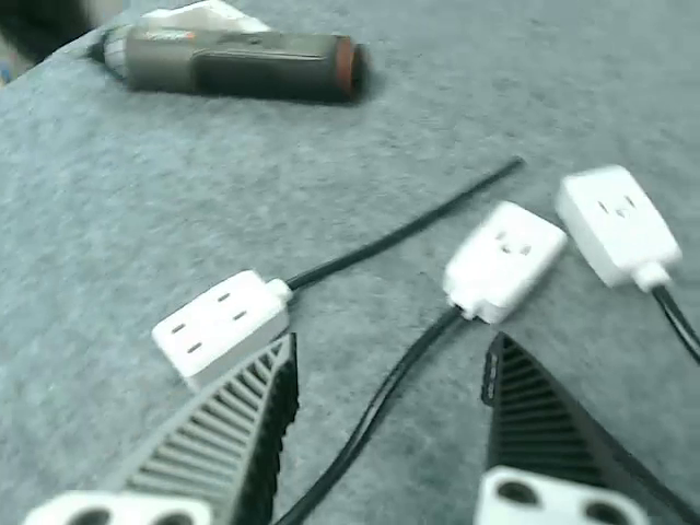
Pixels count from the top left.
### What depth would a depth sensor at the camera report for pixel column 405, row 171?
259 millimetres.

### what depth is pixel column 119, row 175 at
280 millimetres.

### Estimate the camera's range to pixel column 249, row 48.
280 millimetres.

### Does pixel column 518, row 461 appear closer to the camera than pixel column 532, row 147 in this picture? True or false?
True.

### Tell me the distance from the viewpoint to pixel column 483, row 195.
245 millimetres.

